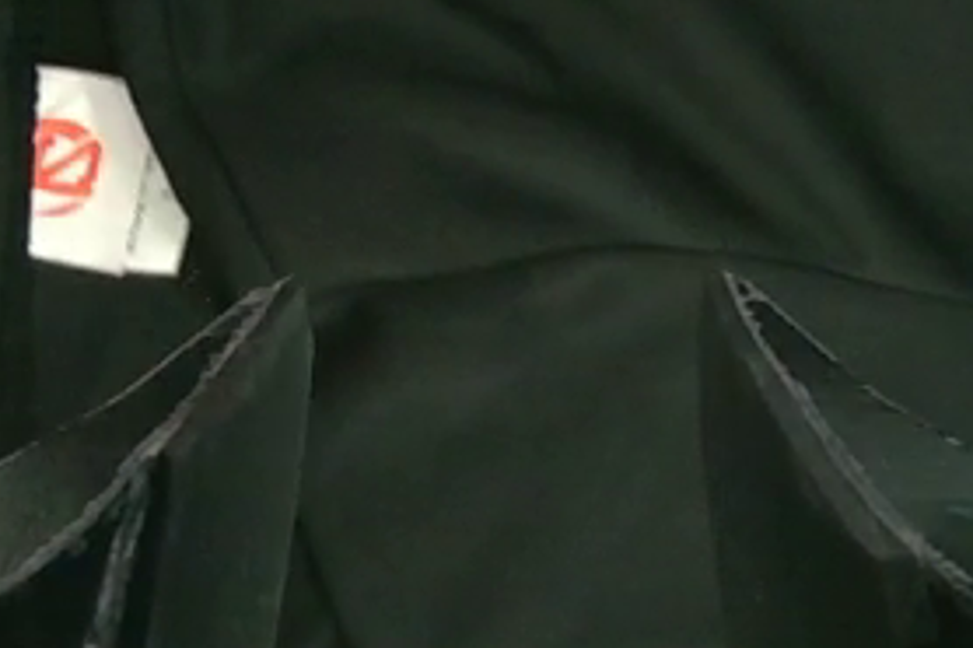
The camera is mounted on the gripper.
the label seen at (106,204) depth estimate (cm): 21.1
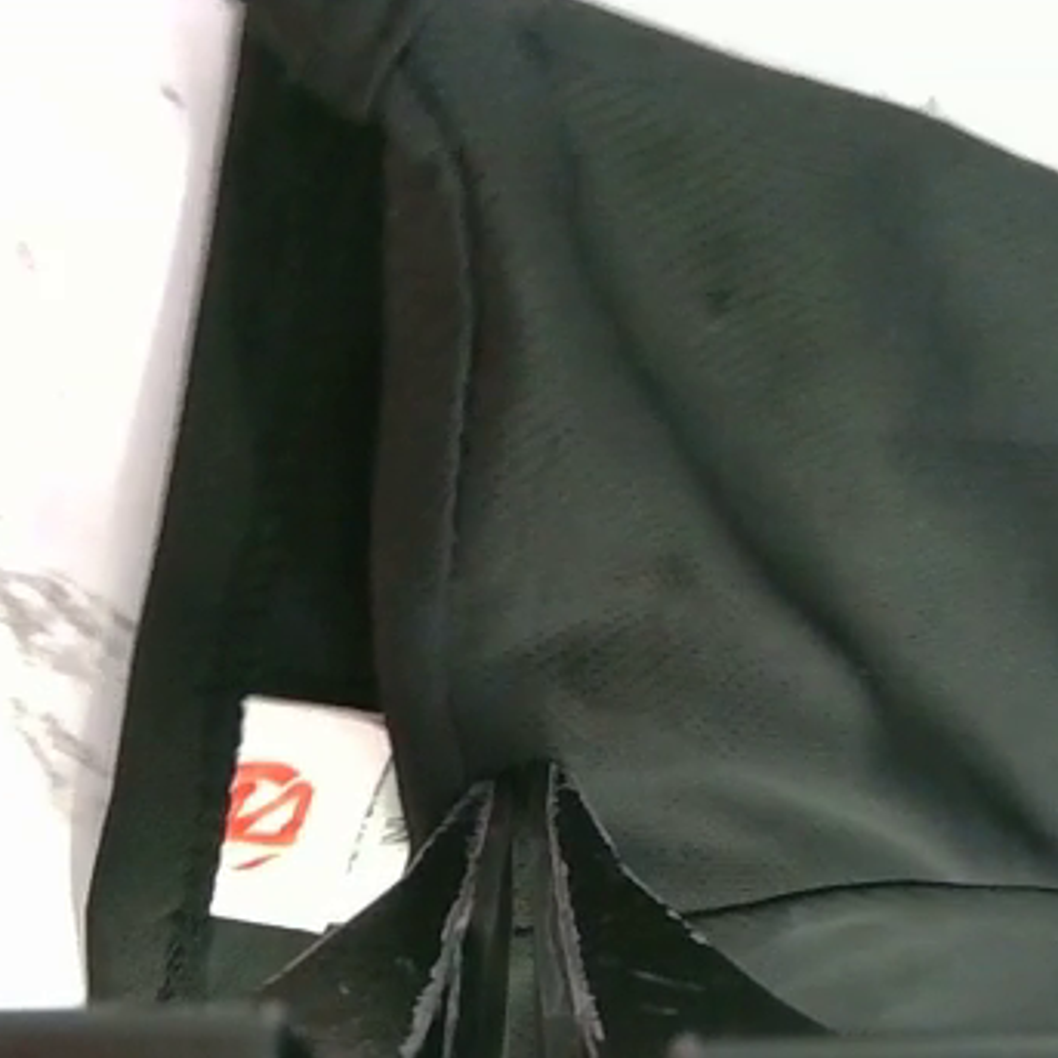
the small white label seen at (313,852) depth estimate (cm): 14.7
